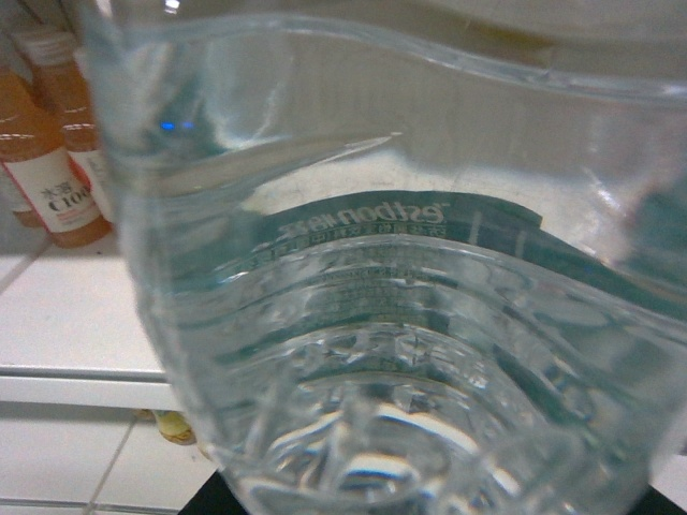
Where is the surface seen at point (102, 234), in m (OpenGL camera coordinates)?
(-0.275, 0.036, -0.471)

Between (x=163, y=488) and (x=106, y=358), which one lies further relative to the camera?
(x=163, y=488)

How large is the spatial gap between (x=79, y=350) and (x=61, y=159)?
0.642ft

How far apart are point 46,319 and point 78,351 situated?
0.064m

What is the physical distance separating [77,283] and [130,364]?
14.0cm

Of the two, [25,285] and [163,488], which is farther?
[163,488]

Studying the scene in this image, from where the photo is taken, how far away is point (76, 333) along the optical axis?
36.5 centimetres

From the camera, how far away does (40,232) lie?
48.3 centimetres

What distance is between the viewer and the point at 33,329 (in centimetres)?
37.3

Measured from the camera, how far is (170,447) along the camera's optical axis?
1.901 ft

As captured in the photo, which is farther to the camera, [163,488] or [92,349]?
[163,488]

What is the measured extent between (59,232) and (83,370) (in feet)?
0.623

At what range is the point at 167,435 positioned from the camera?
55.7cm

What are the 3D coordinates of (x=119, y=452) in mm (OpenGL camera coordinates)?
(-318, -255, -583)

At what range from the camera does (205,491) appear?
8.3cm

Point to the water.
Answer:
(386, 322)

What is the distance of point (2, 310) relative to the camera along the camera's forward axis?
15.53 inches

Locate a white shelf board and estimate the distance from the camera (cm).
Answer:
(64, 311), 38.7 cm

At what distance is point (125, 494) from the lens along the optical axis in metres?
0.540
